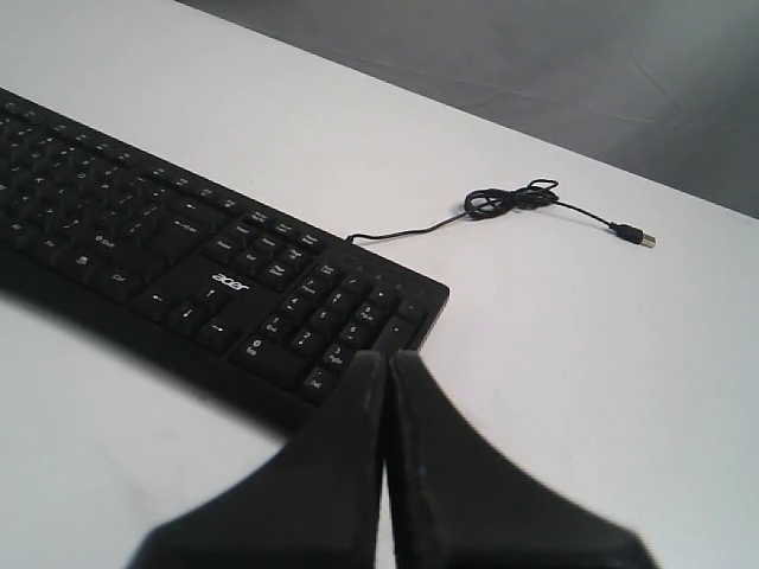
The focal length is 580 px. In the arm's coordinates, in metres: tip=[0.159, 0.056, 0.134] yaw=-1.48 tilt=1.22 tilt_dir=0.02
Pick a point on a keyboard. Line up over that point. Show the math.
Keyboard: at (178, 248)
Spot straight below the gripper: below the image
Gap right in the image: about -0.092 m
Gap up in the image: about 0.199 m
Image right, in the arm's axes = (cos(yaw), sin(yaw)) = (cos(-1.48), sin(-1.48)) = (0.091, -0.996)
Image up, in the arm's axes = (-sin(yaw), cos(yaw)) = (0.996, 0.091)
Move = gap right * image right + gap up * image up = -0.092 * (0.091, -0.996) + 0.199 * (0.996, 0.091) = (0.190, 0.110) m
New position = tip + move = (0.159, 0.056) + (0.190, 0.110) = (0.349, 0.166) m
Length of the move = sqrt(0.190^2 + 0.110^2) = 0.220 m
Lined up to begin with (within 0.02 m)? 0.220 >= 0.02, so no
